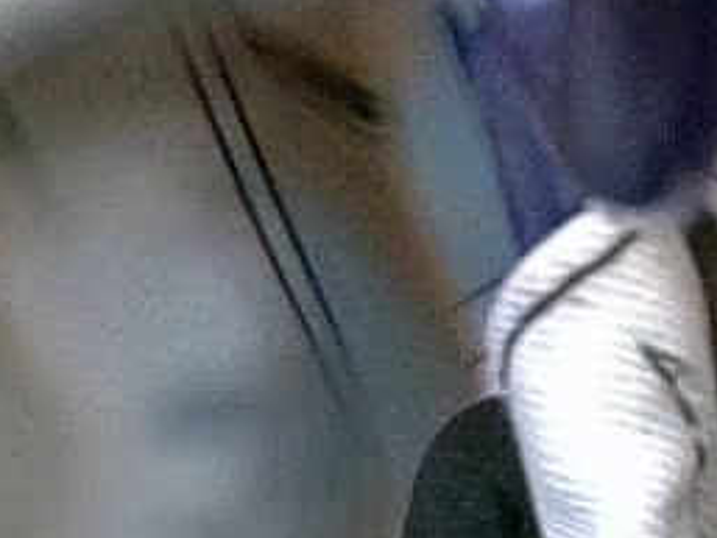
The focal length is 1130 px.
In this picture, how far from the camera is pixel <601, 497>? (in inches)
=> 2.4 in
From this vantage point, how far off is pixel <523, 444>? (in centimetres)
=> 6.6 cm
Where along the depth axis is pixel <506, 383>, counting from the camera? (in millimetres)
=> 66 mm
